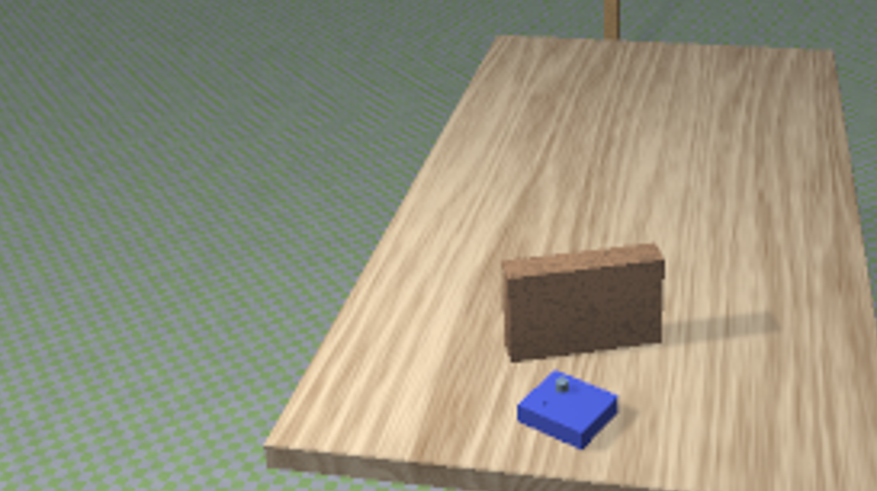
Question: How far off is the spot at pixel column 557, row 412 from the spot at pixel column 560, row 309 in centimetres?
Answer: 11.4

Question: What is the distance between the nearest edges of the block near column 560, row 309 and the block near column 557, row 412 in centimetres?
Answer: 4.4

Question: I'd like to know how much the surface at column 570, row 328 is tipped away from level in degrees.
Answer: 90

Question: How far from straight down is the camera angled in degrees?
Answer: 59

